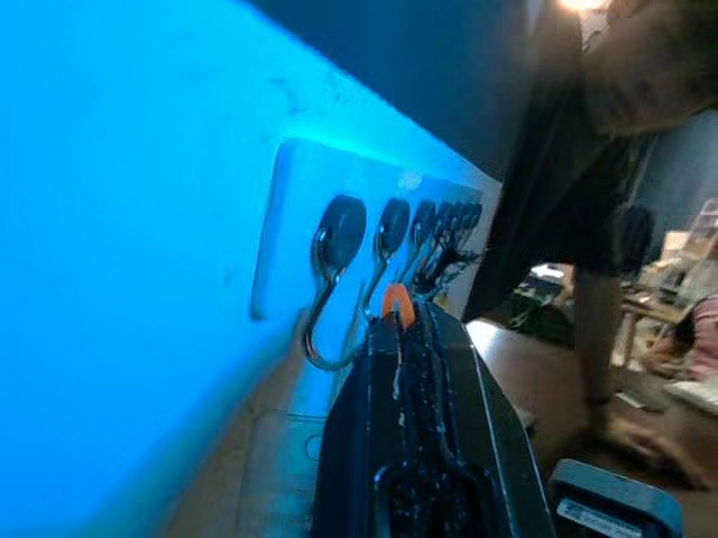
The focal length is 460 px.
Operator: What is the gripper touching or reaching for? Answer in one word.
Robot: Hook
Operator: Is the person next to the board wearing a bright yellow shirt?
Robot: No, the shirt is dark.
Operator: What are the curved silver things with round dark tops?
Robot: They are metal hooks mounted in a row on a board.
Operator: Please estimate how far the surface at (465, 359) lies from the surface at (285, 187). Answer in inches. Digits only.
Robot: 1.8
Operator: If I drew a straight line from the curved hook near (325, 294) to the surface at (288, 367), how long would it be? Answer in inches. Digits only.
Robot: 0.8
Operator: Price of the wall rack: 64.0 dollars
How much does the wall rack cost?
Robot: The wall rack costs 64.0 dollars.
